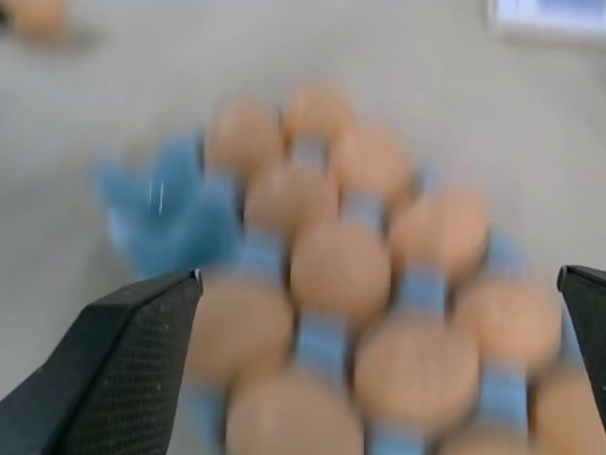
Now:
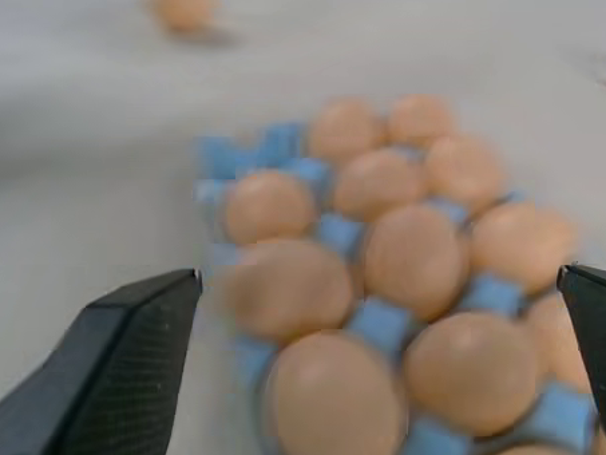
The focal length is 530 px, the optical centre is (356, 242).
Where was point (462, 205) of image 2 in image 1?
[376, 200]
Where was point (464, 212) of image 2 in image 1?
[380, 205]
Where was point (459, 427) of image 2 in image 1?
[414, 433]
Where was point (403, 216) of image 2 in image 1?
[324, 226]
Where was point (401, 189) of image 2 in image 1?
[316, 194]
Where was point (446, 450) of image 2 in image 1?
out of view
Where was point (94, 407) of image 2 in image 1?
on the gripper
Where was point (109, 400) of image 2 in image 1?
on the gripper
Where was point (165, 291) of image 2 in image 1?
on the gripper
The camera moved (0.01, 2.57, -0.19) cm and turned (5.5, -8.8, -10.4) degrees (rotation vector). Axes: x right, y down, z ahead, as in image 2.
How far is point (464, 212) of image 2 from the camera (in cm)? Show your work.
Same point in image 1: (380, 205)
Lens distortion: small
Without the rotation = (380, 205) rotated by (-5.5, 8.8, 10.4) degrees = (464, 268)
Parallax in y = 268 − 212 = 56 px
Pixels from centre = 268 − 242 = 26 px
Depth = (focal length × move down − pixels from centre × move ahead) ÷ parallax = (530 × 2.57 − 26 × (-0.19)) ÷ 56 = (1362.1 − (-4.94)) ÷ 56 = 1367.04 ÷ 56 = 24.4 cm
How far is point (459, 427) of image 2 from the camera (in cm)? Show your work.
Same point in image 1: (414, 433)
Lens distortion: small
Without the rotation = (414, 433) rotated by (-5.5, 8.8, 10.4) degrees = (459, 514)
Parallax in y = 514 − 427 = 87 px
Pixels from centre = 514 − 242 = 272 px
Depth = (focal length × move down − pixels from centre × move ahead) ÷ parallax = (530 × 2.57 − 272 × (-0.19)) ÷ 87 = (1362.1 − (-51.68)) ÷ 87 = 1413.78 ÷ 87 = 16.3 cm
